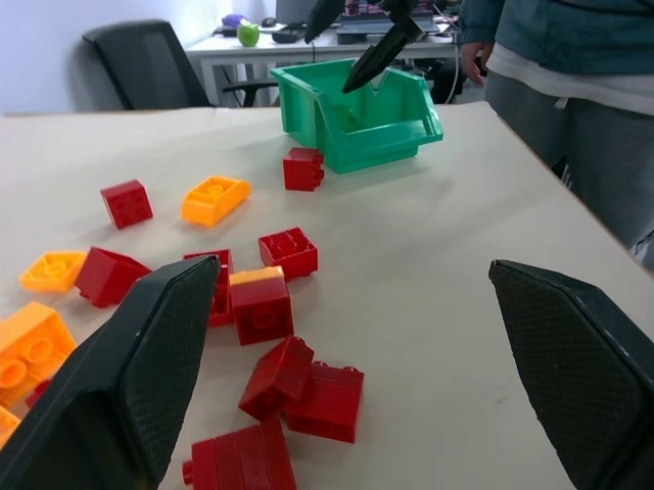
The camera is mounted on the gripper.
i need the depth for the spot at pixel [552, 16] About 27.6in.
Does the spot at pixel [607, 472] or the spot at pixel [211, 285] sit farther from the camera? The spot at pixel [211, 285].
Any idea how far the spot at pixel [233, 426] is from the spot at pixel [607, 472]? About 6.8in.
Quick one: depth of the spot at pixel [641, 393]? About 2.3in.
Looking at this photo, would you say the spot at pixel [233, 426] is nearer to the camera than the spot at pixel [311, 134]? Yes.
